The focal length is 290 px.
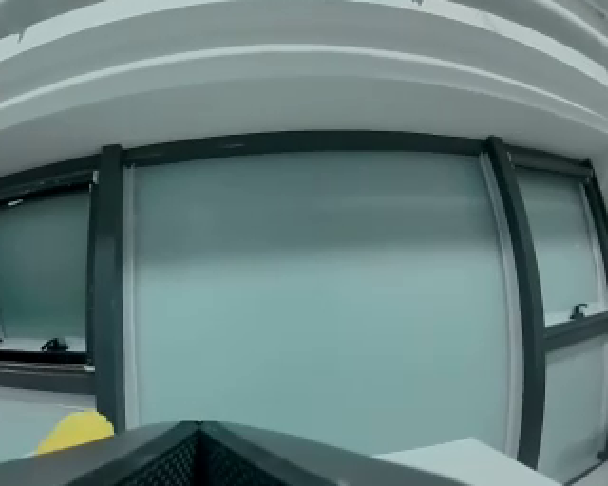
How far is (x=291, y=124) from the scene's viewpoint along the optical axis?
3.247ft

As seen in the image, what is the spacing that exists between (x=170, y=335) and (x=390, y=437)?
0.832 m

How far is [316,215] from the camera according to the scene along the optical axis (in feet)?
3.387

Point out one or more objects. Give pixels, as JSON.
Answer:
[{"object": "corn", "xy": [80, 429]}]

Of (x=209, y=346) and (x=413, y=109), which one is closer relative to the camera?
(x=209, y=346)

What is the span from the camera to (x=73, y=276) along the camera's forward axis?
813 millimetres

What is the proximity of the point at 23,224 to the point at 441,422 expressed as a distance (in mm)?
1779

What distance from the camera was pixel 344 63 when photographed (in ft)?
2.747

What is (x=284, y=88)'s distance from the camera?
81.9cm

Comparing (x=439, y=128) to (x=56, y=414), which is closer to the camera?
(x=56, y=414)

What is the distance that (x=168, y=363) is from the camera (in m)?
0.782

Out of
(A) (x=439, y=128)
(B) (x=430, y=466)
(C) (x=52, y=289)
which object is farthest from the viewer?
(A) (x=439, y=128)

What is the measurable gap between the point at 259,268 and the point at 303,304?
0.603 feet

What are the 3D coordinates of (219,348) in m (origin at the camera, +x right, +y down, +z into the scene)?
(-0.251, 0.332, 0.837)

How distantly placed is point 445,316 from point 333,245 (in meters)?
0.486

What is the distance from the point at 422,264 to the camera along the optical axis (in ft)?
3.547

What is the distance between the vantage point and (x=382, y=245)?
106.1 centimetres

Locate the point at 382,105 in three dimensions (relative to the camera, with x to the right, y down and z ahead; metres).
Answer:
(0.277, -0.450, 0.974)
